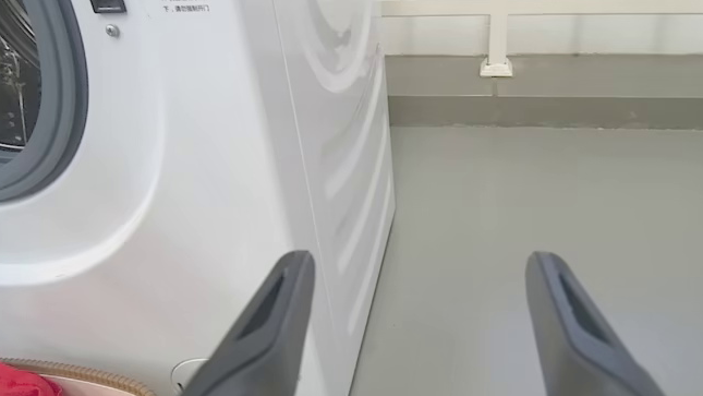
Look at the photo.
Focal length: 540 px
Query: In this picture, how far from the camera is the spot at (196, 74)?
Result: 334 millimetres
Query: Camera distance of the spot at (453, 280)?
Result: 714 millimetres
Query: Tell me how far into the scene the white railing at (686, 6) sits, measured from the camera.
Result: 923 millimetres
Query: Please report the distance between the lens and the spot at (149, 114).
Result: 374 millimetres
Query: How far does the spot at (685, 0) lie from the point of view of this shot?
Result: 919 millimetres
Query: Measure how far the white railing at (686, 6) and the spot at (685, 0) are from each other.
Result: 11 millimetres
